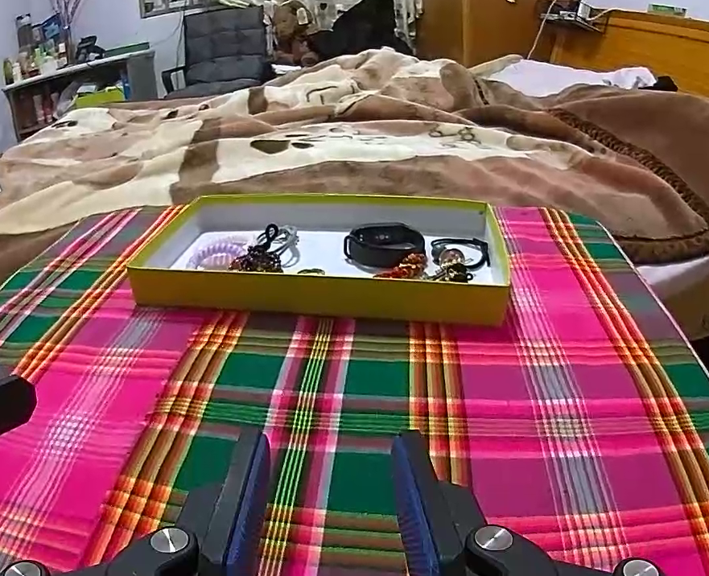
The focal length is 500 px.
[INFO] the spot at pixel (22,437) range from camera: 238mm.
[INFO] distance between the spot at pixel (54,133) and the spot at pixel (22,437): 1325mm.
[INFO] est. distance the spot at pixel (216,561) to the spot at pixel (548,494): 189mm.
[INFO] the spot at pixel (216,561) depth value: 71mm.
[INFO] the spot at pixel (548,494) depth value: 210mm.
